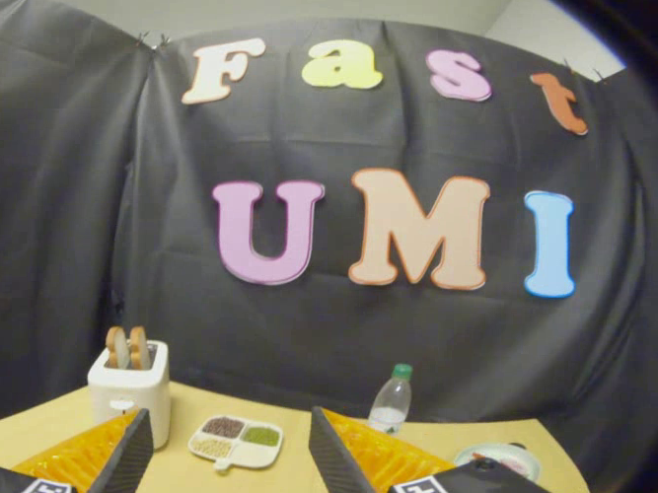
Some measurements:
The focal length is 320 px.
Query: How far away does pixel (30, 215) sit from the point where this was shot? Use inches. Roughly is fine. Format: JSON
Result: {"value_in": 22}
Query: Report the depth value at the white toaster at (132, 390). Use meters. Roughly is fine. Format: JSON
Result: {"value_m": 0.36}
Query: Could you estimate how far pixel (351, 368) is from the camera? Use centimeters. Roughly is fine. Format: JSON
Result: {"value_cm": 73}
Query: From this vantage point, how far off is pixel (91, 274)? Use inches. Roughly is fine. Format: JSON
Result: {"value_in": 29}
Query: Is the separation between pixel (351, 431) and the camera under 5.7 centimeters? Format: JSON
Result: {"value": false}
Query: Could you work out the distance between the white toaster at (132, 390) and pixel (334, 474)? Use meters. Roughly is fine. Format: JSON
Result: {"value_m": 0.42}
